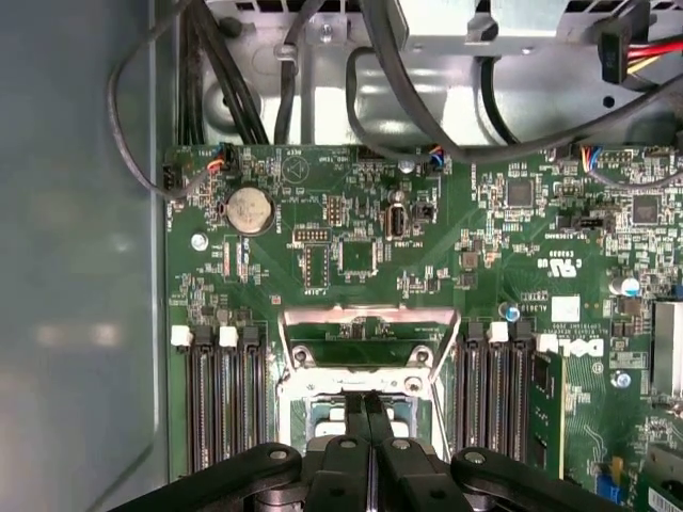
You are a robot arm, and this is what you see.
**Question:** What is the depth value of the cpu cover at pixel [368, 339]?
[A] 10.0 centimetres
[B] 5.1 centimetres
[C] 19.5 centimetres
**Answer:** [C]

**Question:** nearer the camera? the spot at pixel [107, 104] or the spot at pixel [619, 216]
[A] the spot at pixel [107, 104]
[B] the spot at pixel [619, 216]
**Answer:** [A]

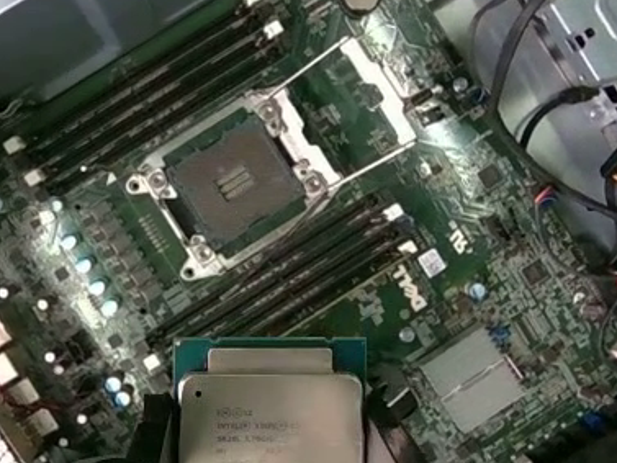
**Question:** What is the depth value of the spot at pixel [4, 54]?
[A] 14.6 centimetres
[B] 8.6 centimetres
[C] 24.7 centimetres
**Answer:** [C]

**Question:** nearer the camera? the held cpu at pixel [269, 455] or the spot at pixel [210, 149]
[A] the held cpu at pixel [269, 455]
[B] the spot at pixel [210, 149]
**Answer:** [A]

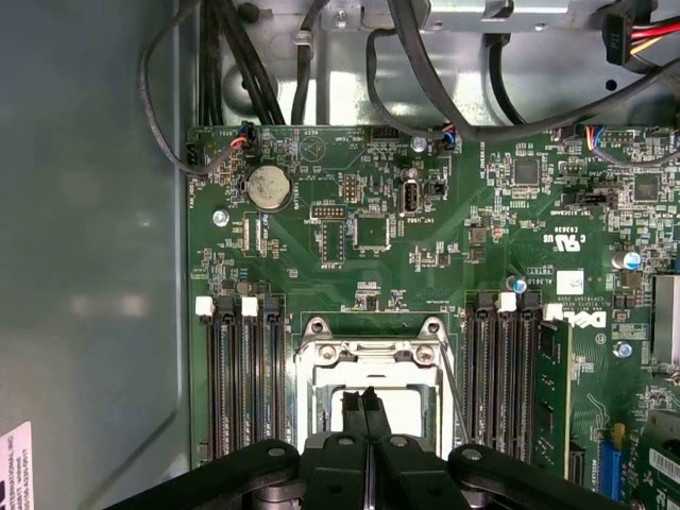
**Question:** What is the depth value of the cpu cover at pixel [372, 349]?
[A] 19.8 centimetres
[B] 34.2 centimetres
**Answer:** [A]

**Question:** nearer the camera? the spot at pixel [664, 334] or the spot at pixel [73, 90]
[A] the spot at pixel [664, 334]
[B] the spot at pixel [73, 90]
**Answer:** [B]

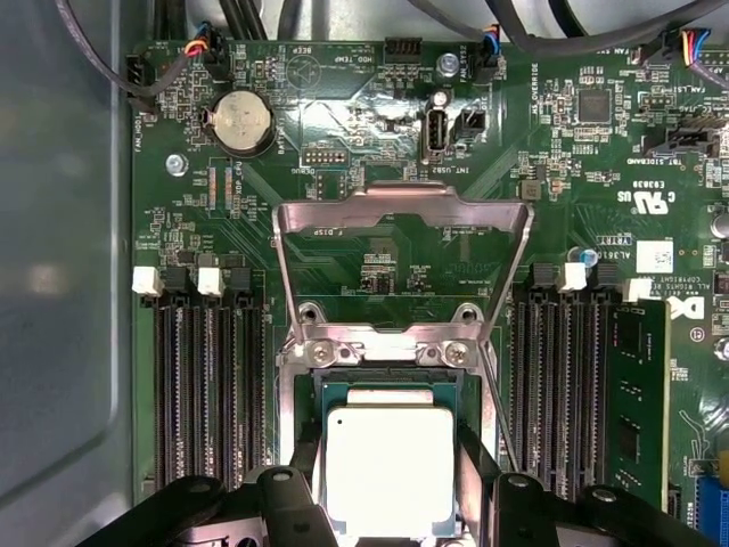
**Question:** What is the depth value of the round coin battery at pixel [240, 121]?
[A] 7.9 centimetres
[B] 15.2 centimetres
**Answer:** [B]

